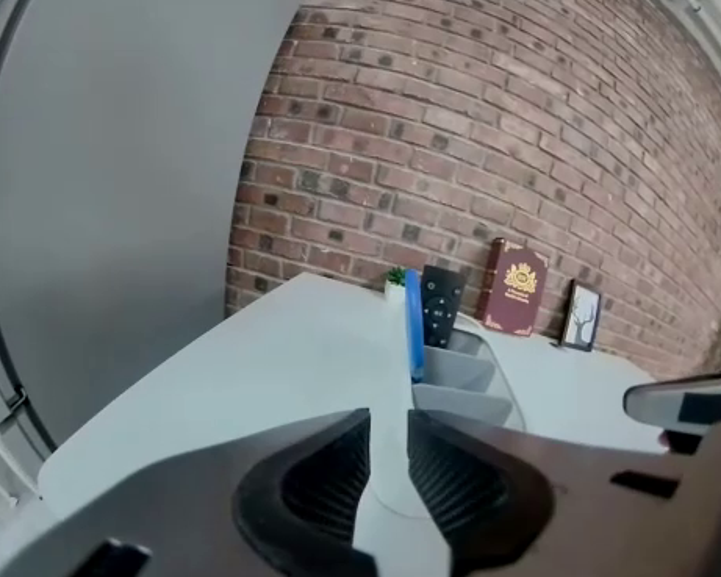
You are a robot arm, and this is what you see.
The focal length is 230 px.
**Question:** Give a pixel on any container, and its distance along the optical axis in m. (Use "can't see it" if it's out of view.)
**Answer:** 465,371, 0.184 m

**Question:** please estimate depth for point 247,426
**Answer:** 0.177 m.

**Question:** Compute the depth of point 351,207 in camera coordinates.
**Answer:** 0.574 m.

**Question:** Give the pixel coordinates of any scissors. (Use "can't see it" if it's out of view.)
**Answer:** can't see it

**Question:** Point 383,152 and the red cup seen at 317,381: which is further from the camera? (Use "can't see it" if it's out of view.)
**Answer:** can't see it

